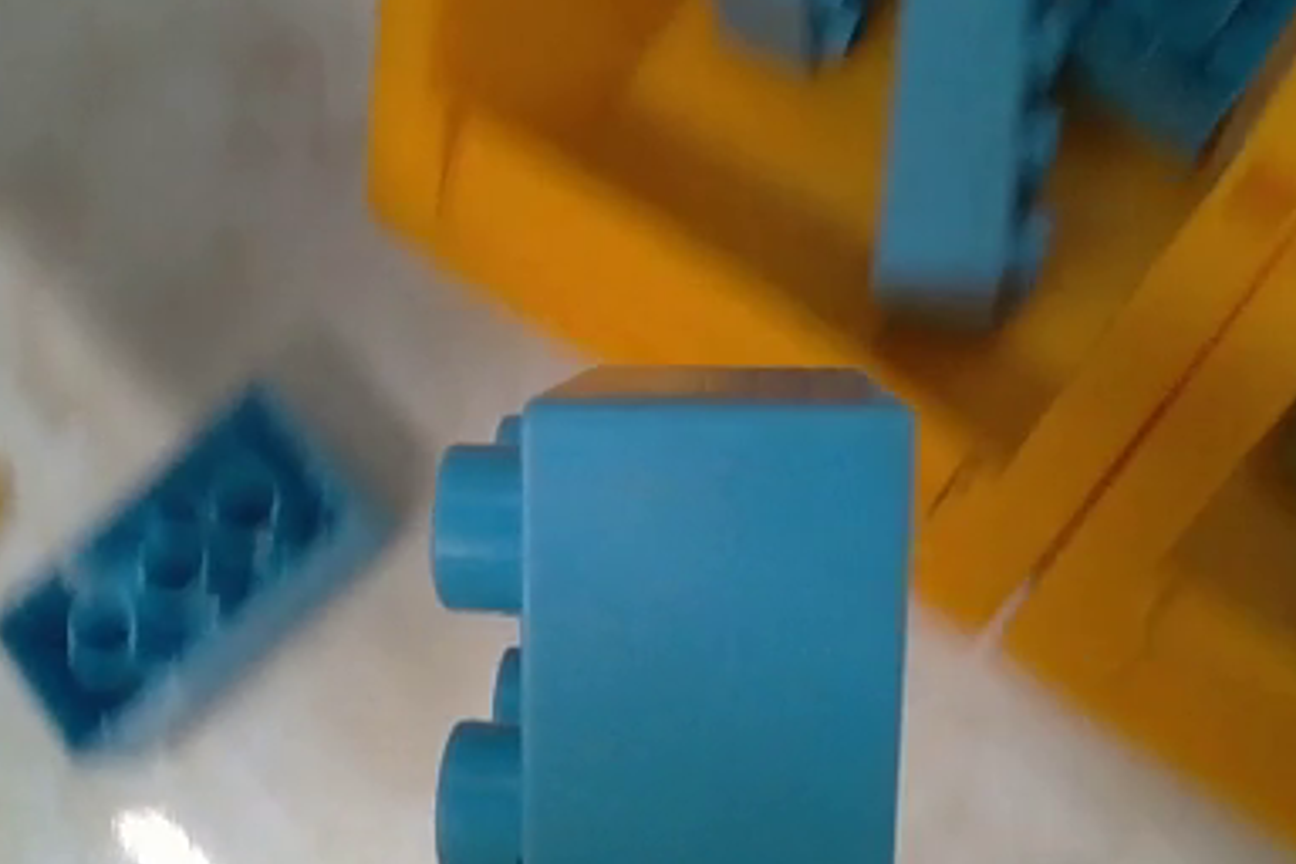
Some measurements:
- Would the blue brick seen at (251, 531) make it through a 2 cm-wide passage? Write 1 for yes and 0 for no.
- 0
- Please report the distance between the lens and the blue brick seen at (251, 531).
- 22.8 cm
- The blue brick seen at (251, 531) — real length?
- 6.6 cm
